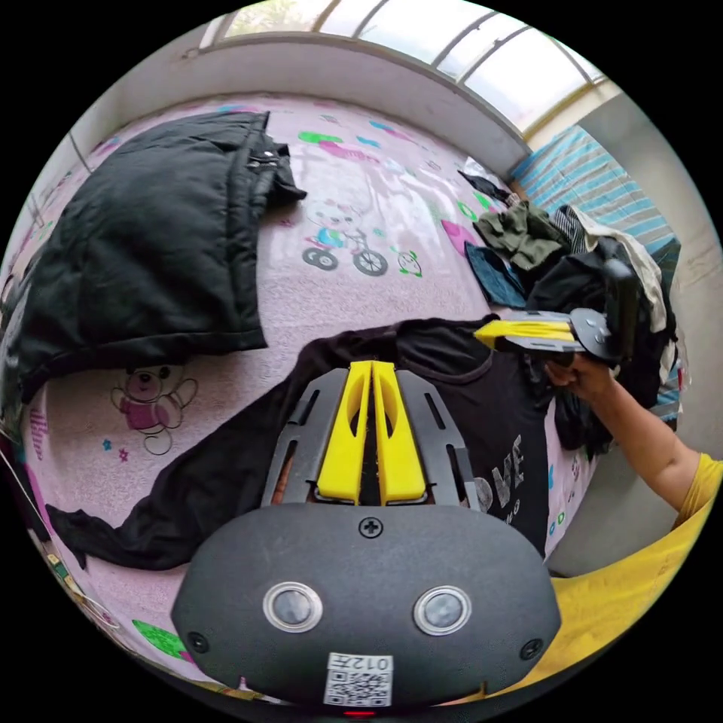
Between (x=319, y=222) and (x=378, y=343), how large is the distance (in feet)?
0.803

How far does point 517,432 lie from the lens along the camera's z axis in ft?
1.194

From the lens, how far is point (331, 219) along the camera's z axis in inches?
12.87

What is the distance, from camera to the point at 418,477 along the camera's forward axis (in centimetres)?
6.5

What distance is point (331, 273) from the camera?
0.297 metres

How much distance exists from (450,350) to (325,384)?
0.295 meters

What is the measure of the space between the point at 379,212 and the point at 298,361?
369 millimetres

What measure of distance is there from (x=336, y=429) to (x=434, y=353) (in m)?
0.279

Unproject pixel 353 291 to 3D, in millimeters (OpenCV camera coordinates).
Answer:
(-16, -114, 304)

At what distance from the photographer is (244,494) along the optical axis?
177mm

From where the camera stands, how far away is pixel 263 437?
0.206 m

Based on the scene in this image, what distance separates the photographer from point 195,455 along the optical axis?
167 mm

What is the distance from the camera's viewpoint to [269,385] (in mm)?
229

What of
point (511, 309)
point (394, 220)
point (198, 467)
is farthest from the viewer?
point (511, 309)

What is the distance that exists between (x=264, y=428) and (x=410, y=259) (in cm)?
37.2

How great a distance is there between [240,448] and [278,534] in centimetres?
19.0

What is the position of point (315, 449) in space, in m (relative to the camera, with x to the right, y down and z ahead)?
(-0.018, 0.030, 0.073)

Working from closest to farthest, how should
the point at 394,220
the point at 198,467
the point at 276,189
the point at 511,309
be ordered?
the point at 198,467 → the point at 276,189 → the point at 394,220 → the point at 511,309

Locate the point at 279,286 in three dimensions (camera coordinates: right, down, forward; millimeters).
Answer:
(-115, -110, 262)

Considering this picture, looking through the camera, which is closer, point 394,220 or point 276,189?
point 276,189

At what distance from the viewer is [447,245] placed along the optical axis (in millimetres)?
437

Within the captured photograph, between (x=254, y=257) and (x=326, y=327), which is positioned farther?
(x=326, y=327)

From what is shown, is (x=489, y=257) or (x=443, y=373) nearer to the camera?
(x=443, y=373)
